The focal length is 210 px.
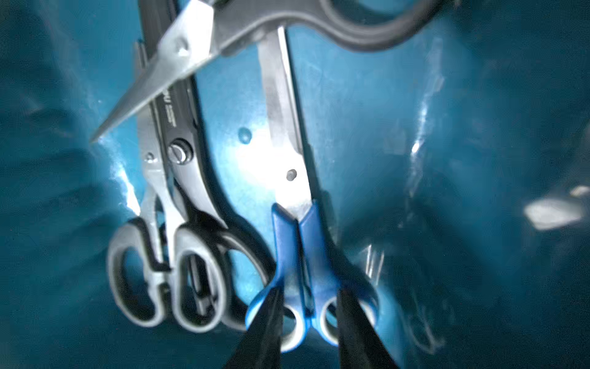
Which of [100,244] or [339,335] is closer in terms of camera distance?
[339,335]

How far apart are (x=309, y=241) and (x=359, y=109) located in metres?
0.063

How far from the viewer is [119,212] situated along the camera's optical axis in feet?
0.471

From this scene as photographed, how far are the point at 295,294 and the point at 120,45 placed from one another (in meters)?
0.149

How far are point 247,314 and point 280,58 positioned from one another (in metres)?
0.124

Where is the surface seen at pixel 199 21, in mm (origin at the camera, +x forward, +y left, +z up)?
(81, 39, 59)

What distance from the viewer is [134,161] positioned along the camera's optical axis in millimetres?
129

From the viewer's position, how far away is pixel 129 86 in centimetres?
11.1

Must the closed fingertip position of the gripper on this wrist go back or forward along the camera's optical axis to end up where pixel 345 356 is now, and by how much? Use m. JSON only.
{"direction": "back", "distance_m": 0.032}

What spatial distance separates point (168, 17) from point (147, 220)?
0.103 meters

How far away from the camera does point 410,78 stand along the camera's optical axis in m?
0.077

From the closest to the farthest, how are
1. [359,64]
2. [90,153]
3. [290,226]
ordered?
[359,64] < [290,226] < [90,153]

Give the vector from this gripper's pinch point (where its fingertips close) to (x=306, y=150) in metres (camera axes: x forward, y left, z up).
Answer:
(0.005, -0.004, 0.065)

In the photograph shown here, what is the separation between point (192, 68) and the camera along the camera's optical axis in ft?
0.291

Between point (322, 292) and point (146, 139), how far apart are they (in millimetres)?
119

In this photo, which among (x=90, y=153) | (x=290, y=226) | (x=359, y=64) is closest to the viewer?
(x=359, y=64)

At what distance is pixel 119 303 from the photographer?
13.6 cm

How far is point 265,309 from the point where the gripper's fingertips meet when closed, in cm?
1.9

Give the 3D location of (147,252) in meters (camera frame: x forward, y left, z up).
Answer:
(0.127, 0.093, -0.040)

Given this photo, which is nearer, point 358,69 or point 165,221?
point 358,69

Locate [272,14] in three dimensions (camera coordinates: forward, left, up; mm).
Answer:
(75, 10, 57)

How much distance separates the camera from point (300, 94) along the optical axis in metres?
0.091

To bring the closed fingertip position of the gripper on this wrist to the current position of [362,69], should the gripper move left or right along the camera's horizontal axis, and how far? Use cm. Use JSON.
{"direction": "right", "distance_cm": 2.4}

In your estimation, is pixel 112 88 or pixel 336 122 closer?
pixel 336 122

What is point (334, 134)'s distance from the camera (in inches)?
3.69

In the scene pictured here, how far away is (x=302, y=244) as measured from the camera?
0.358 feet

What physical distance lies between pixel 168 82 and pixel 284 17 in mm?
57
